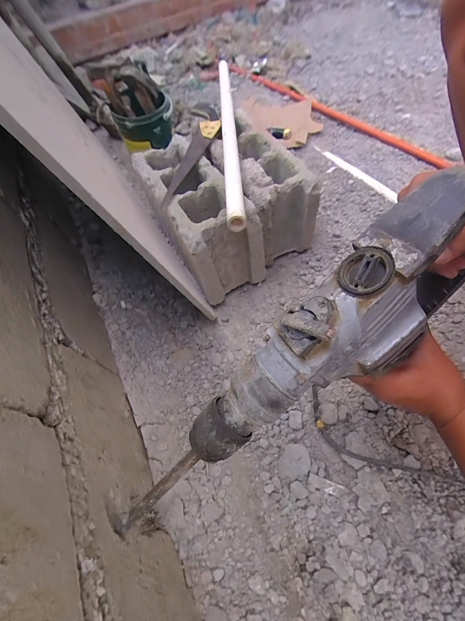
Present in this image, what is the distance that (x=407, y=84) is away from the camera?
114.2 centimetres

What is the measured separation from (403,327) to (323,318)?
0.276 feet

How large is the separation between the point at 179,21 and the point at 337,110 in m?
1.38

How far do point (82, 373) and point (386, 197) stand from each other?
0.87 m

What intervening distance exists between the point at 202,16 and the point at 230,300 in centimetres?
205.6

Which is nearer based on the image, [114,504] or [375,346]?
[375,346]

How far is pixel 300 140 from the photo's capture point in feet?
3.21

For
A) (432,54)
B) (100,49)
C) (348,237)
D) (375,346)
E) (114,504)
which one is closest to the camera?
(375,346)

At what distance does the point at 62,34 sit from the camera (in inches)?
76.20

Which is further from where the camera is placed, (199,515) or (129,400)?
(129,400)

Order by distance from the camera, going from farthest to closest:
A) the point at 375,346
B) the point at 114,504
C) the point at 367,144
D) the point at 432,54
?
the point at 432,54 > the point at 367,144 > the point at 114,504 > the point at 375,346

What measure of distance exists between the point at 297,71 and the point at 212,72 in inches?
16.46

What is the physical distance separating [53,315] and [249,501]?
41.8 centimetres

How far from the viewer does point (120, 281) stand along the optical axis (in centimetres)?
72.5

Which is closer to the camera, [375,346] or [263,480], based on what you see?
[375,346]

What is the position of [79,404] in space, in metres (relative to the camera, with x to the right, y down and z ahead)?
(-0.197, 0.124, 0.369)

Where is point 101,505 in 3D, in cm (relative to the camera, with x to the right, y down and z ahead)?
(-14.0, 21.1, 30.2)

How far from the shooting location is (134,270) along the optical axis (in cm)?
73.6

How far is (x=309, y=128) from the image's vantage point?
1.01 metres

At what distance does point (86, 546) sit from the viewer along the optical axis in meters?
0.25

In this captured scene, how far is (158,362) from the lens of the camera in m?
0.57

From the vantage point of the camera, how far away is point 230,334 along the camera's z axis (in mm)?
620

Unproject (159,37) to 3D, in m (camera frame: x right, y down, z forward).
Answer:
(-0.445, -1.682, 1.783)
